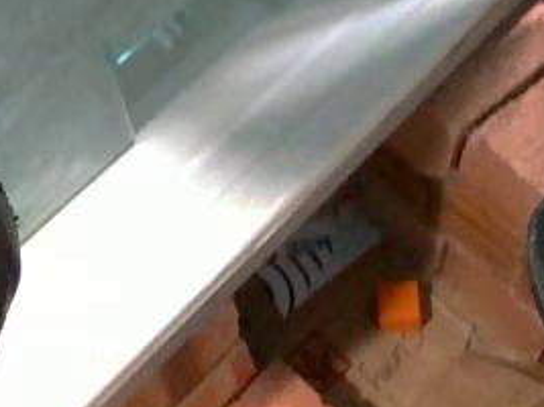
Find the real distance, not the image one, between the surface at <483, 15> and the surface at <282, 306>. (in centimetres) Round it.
28 cm
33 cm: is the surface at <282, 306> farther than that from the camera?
Yes
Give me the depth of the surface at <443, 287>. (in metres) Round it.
0.62 m
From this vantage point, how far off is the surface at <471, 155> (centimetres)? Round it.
48 cm
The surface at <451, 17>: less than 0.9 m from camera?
Yes
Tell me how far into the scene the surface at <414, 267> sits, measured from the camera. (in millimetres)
634 mm
